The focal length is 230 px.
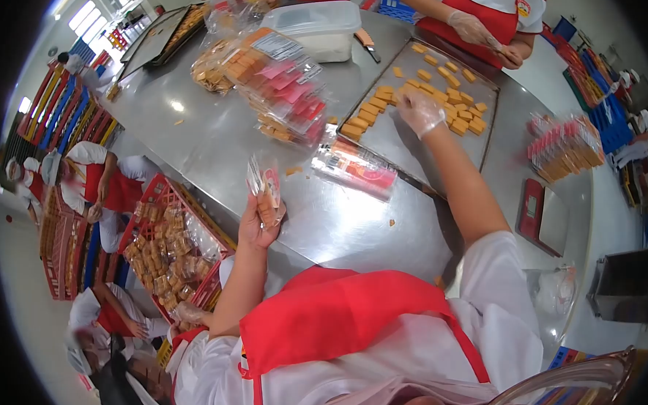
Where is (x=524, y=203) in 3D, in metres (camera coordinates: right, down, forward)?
(0.479, -0.002, 0.380)

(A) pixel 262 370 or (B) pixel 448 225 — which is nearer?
(A) pixel 262 370

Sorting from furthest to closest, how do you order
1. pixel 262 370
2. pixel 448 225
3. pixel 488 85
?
pixel 488 85, pixel 448 225, pixel 262 370

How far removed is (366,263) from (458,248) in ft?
0.65

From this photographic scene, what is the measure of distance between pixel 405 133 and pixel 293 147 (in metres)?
0.24

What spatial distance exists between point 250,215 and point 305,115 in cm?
19.8

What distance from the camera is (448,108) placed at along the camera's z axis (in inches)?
17.42

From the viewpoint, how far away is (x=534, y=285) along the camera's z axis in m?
0.33

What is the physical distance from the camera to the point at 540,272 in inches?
12.87

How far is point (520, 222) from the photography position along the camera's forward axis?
1.217 feet

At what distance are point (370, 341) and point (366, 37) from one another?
694mm

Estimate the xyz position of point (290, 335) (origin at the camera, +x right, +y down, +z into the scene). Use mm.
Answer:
(-39, 146, 215)

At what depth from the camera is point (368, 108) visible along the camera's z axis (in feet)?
1.45

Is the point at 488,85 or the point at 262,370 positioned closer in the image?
the point at 262,370

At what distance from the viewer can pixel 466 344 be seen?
15.2cm

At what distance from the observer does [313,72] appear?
300 mm

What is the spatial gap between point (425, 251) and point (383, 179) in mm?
163

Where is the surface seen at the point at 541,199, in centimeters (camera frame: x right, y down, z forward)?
(52.5, -1.2, 34.9)

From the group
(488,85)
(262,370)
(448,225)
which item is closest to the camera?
(262,370)

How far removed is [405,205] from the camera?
0.42m

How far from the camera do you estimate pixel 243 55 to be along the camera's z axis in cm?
26.7

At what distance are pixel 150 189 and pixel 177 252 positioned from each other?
46.2 cm
